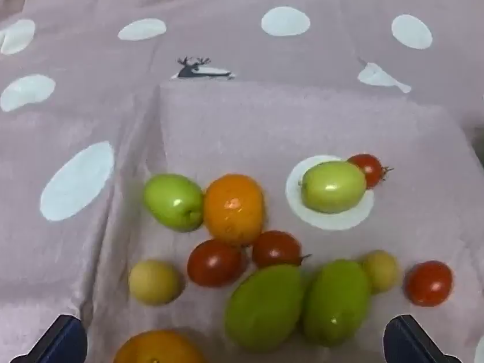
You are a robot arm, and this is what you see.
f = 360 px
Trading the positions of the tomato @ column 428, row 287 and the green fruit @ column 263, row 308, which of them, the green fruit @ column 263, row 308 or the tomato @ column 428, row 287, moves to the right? The green fruit.
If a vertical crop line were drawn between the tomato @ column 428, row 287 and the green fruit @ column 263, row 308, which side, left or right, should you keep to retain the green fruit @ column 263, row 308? Left.
